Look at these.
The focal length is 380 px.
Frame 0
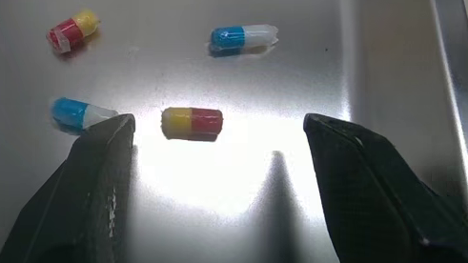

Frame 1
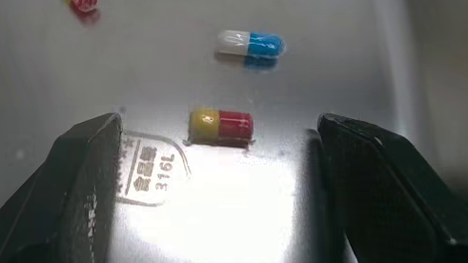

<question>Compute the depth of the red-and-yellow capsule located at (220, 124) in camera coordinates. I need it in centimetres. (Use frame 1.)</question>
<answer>10.0</answer>
